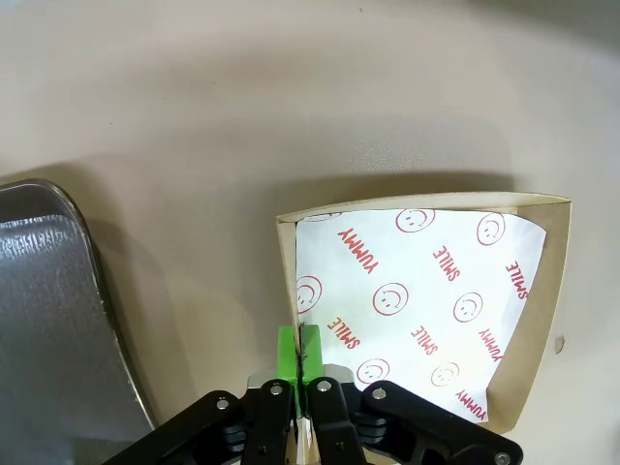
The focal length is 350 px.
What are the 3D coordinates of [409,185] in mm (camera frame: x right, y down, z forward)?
(44, -23, 150)

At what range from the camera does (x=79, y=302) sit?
0.15 m

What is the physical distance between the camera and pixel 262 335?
0.17 metres

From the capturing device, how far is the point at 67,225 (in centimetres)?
14.1

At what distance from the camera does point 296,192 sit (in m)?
0.15

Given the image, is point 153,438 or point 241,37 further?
point 241,37

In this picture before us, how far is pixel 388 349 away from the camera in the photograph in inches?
6.77

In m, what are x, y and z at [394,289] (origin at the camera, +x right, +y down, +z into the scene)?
(0.040, 0.025, 0.161)

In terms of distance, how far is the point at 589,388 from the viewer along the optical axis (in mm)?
205

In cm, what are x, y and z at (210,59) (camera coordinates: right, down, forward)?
(-4.1, -7.4, 13.0)

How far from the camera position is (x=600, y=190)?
0.16 m

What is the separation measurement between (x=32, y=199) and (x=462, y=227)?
0.20m

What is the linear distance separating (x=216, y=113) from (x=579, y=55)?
0.646 ft

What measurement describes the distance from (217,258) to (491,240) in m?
0.13

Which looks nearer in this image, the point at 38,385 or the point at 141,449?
the point at 141,449

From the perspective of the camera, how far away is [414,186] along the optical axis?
150 millimetres

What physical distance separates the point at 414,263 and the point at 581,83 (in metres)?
0.14

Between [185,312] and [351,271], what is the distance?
82 mm

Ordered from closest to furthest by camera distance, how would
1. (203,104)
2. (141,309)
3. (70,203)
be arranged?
(70,203) < (203,104) < (141,309)

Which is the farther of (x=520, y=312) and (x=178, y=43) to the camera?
(x=520, y=312)

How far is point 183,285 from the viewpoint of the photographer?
15.7cm

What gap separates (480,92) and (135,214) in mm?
169

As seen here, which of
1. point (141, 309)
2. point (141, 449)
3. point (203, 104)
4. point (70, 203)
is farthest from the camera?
point (141, 309)
